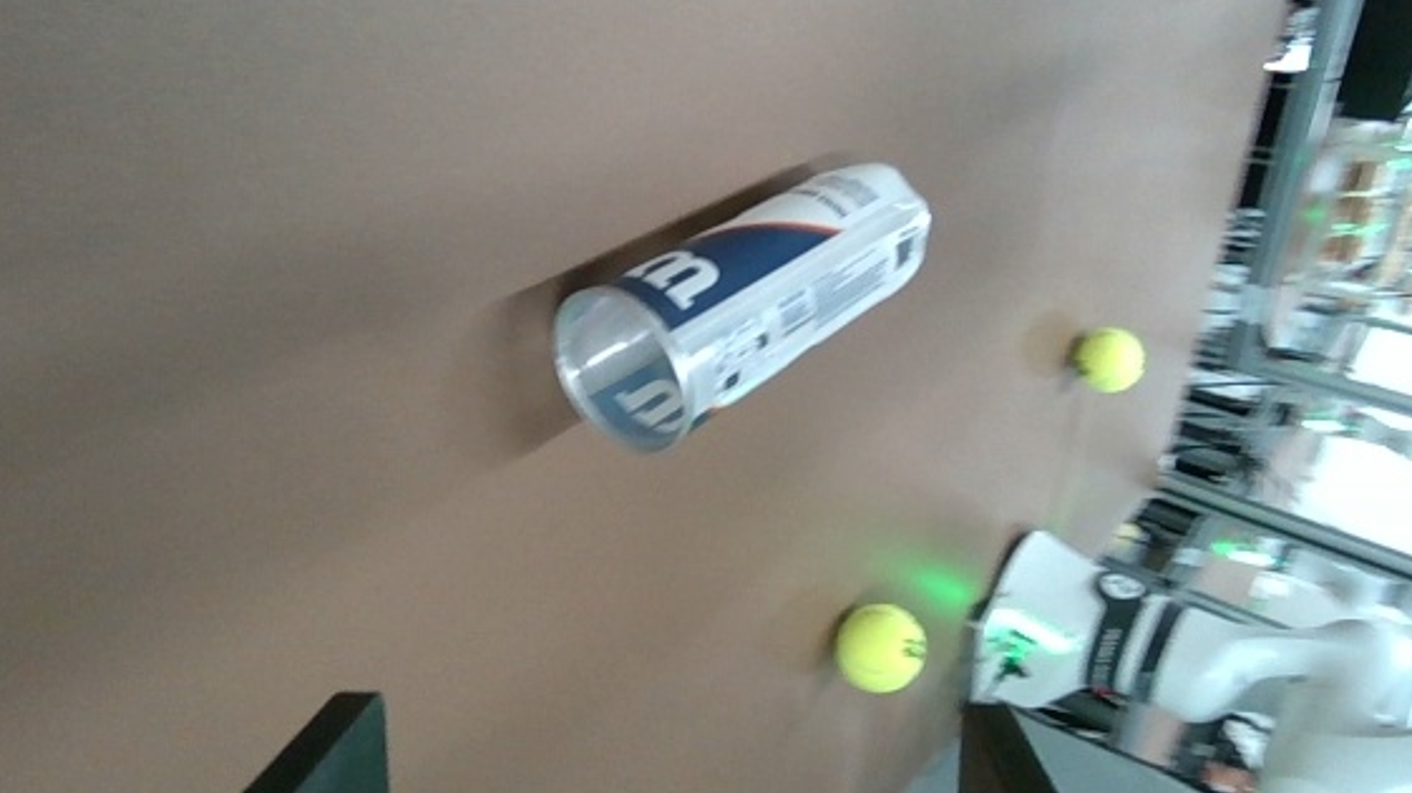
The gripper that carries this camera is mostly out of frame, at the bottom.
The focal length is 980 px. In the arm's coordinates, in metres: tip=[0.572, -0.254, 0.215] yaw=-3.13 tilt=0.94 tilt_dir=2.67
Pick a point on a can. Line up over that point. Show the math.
Can: pixel (663, 346)
Going straight down, the gripper lands at: (121, 393)
Error right in the image ≈ 0.177 m
Error up in the image ≈ -0.035 m (measured in the arm's xy plane; from this camera angle, the point appears above the landing spot)
Image right, in the arm's axes = (cos(yaw), sin(yaw)) = (cos(-3.13), sin(-3.13)) = (-1.000, -0.012)
Image up, in the arm's axes = (-sin(yaw), cos(yaw)) = (0.012, -1.000)
Move = error right * image right + error up * image up = 0.177 * (-1.000, -0.012) + (-0.035) * (0.012, -1.000) = (-0.177, 0.033) m
New position = tip + move = (0.572, -0.254) + (-0.177, 0.033) = (0.395, -0.221) m
Distance to move = sqrt((-0.177)^2 + 0.033^2) = 0.180 m
Already lined up (within 0.02 m)? 0.180 >= 0.02, so no
